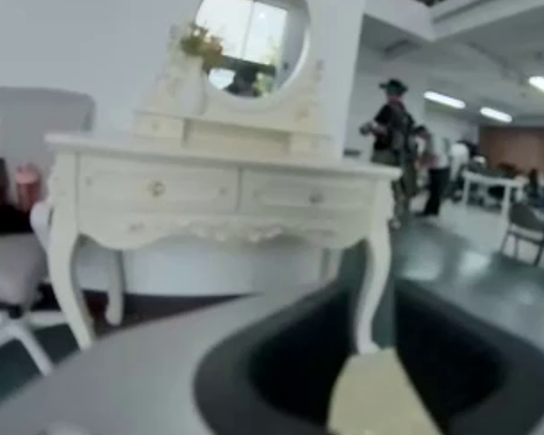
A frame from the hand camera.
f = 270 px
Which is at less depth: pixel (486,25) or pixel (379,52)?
Pixel (486,25)
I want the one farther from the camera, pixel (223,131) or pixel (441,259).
Pixel (441,259)
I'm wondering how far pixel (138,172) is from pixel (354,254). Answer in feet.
~5.5 ft
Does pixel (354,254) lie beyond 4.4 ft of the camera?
Yes
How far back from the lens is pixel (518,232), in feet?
~6.6 ft
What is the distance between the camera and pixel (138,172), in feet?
~2.1 ft
